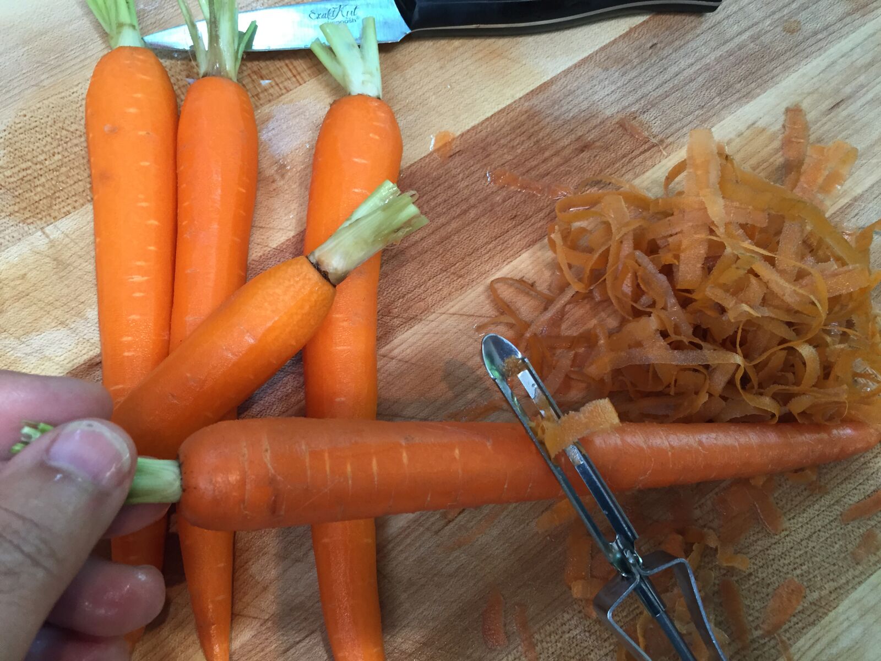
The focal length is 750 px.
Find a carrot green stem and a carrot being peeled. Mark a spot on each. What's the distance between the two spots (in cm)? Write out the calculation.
Carrot green stem: at (145, 471), depth ≈ 18.1 cm
Carrot being peeled: at (455, 465), depth ≈ 21.9 cm
Gap across the image ≈ 7.6 cm
Depth gap = 21.9 - 18.1 = 3.8 cm
Total distance = sqrt(gap across the image^2 + depth gap^2) = sqrt(7.6^2 + 3.8^2) = 8.5 cm
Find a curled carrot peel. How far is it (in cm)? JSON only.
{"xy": [782, 606], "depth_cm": 24.2}
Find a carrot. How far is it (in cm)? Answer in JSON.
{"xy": [258, 330], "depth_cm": 21.5}
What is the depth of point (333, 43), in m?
0.26
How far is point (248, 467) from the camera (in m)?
0.20
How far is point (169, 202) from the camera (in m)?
0.25
